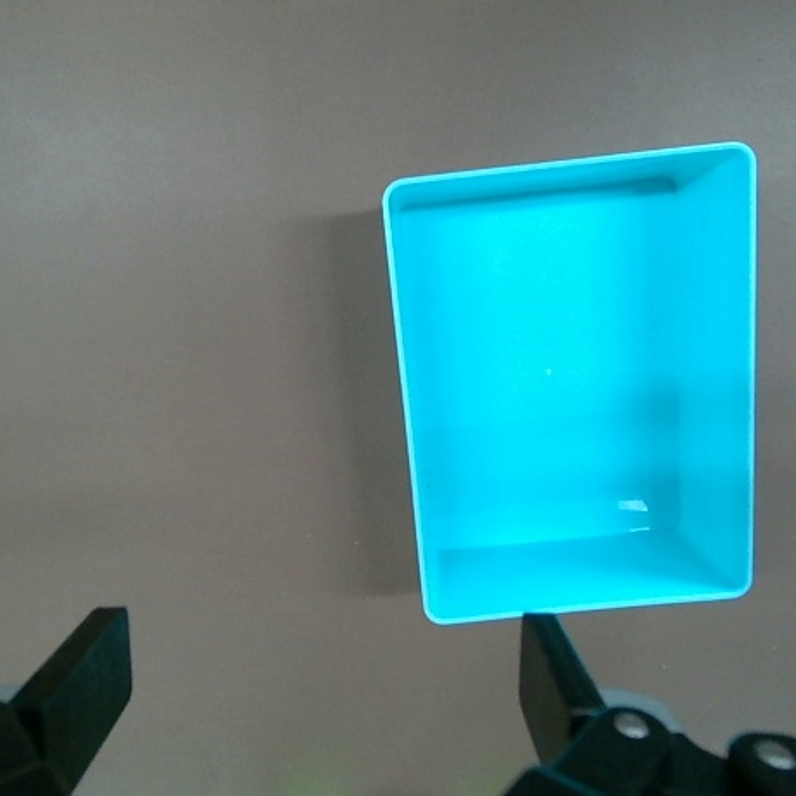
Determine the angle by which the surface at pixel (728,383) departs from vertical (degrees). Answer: 3°.
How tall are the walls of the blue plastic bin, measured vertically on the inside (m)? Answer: 0.106 meters.
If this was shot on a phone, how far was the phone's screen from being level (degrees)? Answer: 12°.
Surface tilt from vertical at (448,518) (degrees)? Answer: 89°.
